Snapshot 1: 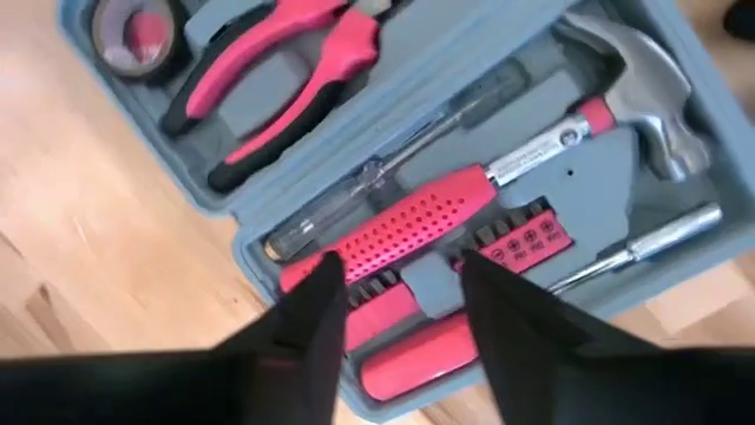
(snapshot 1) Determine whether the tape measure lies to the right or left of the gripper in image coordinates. Left.
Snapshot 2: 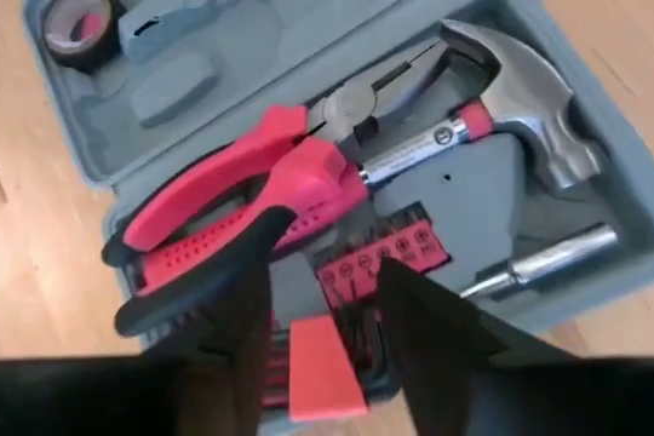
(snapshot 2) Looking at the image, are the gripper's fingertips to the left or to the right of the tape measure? Right.
